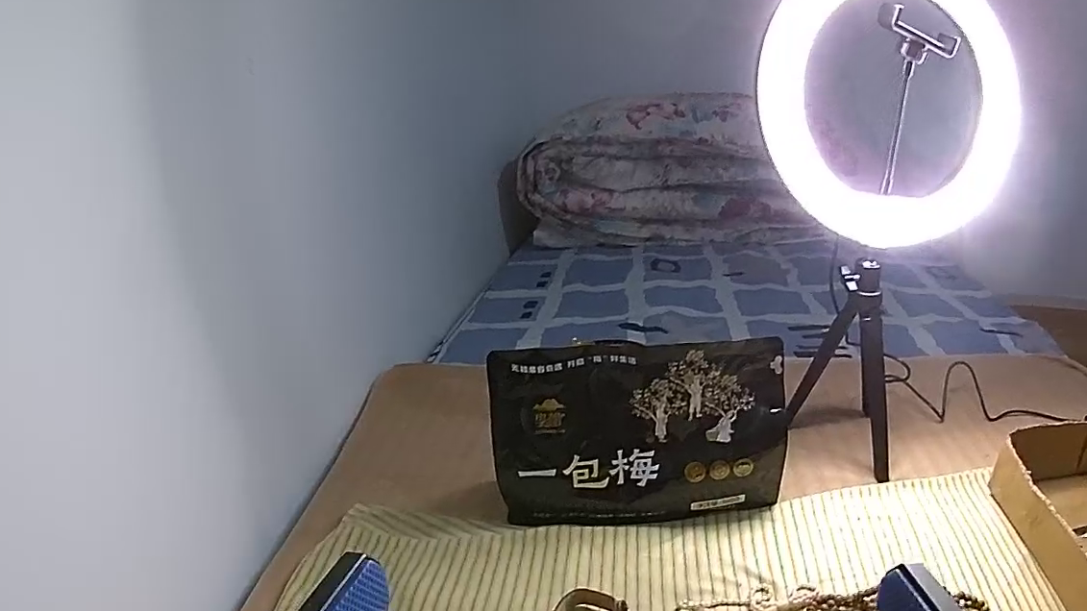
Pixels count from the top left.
Question: Does the black snack bag seen at [600, 431] measure over 0.1 m across? (Y/N)
Answer: Y

Question: Where is the brown leather watch vertically in the frame compared to the black snack bag seen at [600, 431], up or down?
Answer: down

